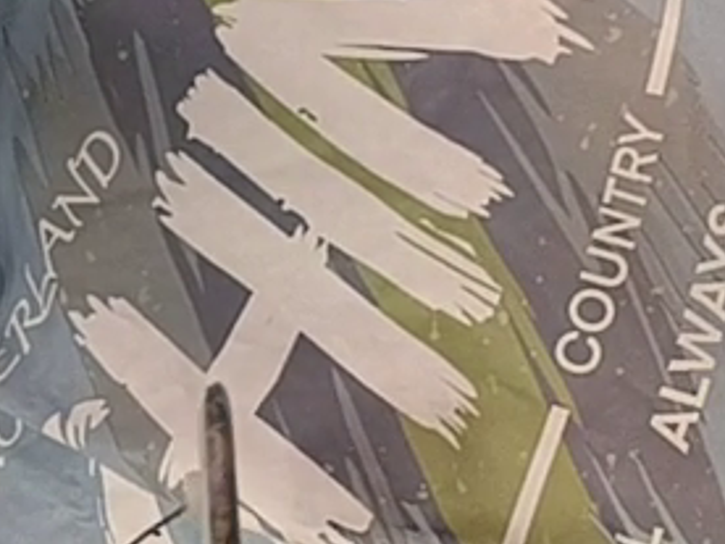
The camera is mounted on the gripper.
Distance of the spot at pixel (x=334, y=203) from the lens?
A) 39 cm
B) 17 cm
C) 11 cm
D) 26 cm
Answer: D
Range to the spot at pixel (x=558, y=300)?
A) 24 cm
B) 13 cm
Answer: A
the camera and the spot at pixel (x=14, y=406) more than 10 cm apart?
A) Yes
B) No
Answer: A
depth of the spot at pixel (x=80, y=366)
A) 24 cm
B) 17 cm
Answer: A
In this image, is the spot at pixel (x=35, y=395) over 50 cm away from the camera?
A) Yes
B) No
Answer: B
